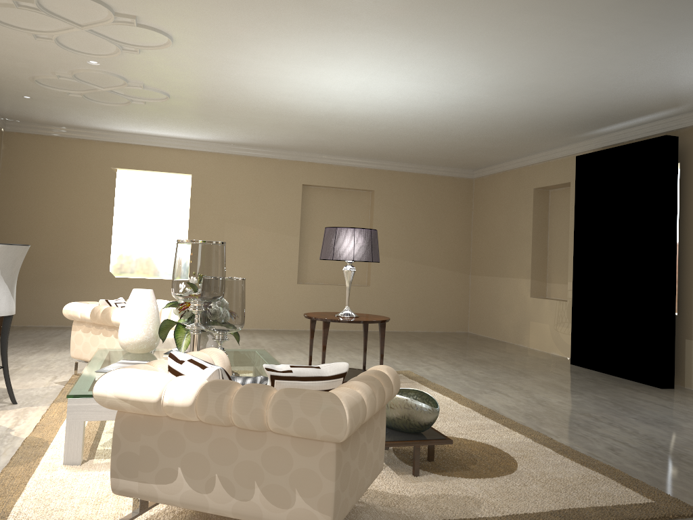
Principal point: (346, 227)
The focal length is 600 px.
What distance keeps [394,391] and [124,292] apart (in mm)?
5944

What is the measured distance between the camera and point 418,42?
388 cm

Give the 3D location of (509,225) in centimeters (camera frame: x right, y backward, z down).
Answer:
(213, -784, -3)

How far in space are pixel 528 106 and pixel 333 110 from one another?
1.80 m

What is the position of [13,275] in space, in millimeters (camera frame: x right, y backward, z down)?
(-1912, -3438, 272)

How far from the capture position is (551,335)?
22.5 ft

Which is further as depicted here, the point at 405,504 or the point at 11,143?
the point at 11,143

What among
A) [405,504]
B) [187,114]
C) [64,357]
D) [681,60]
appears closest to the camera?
[405,504]

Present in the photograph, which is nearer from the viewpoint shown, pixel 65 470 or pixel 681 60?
pixel 65 470

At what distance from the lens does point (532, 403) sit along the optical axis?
13.8 feet

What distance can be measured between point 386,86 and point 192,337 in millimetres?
2838

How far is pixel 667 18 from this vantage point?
3339 millimetres

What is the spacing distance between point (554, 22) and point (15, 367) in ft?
14.8

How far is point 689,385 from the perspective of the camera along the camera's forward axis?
5.05 meters

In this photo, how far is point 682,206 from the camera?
5235mm

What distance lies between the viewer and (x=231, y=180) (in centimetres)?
777

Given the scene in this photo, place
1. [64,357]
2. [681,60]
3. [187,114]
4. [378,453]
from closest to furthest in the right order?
[378,453]
[681,60]
[64,357]
[187,114]

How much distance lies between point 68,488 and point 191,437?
2.73 feet

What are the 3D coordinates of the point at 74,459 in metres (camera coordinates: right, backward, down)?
(-1.15, -2.53, 0.98)

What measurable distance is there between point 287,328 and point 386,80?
164 inches

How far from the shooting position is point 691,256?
511 centimetres

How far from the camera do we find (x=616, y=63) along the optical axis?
4.09 m

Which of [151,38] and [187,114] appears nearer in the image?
[151,38]
